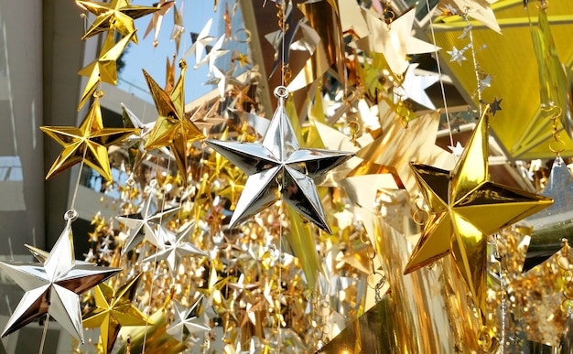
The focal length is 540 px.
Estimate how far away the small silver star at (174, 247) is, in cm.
131.2
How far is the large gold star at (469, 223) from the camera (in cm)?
60.8
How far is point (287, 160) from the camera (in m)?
0.666
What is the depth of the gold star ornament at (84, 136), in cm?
90.9
